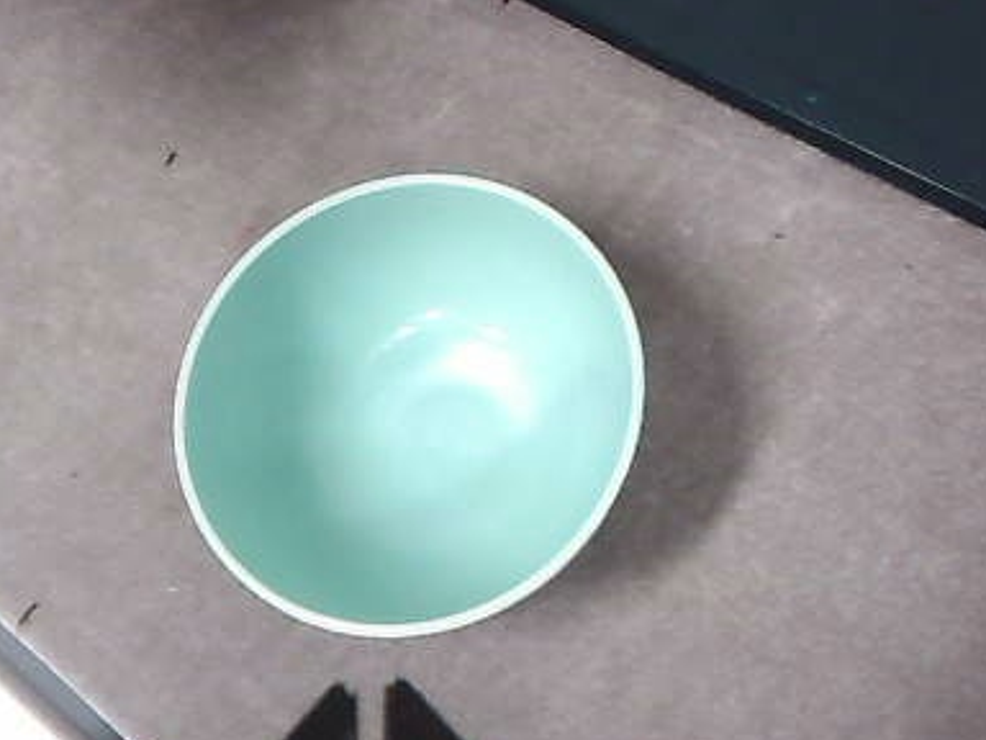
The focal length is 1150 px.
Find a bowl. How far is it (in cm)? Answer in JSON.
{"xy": [409, 402], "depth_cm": 34.5}
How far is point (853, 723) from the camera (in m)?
0.29
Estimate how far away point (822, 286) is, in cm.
31.8
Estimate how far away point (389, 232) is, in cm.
32.1
